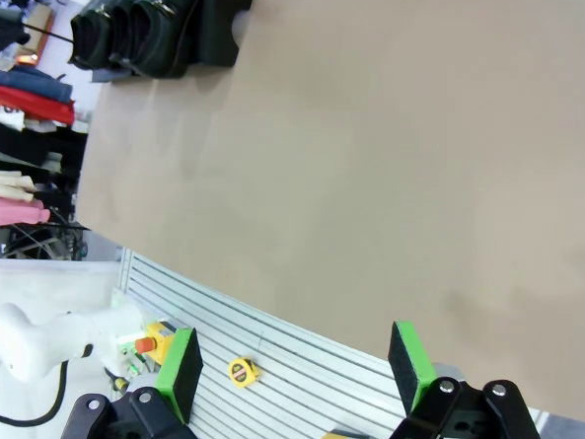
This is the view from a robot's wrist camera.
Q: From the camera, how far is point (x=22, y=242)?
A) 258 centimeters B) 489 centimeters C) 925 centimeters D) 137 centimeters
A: A) 258 centimeters
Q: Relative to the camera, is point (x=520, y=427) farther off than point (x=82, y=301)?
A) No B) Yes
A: A) No
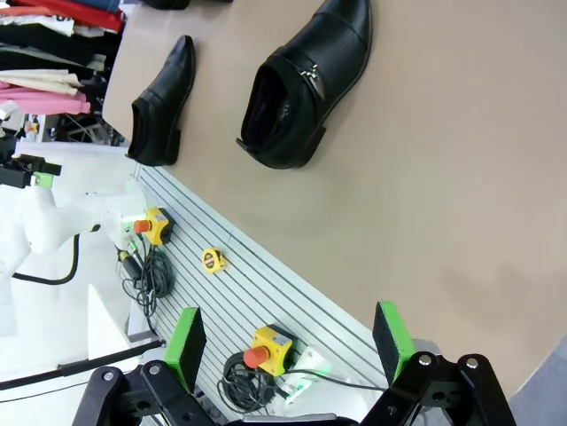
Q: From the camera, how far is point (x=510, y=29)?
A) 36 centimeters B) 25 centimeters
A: B) 25 centimeters
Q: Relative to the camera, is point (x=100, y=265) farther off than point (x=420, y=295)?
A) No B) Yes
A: B) Yes
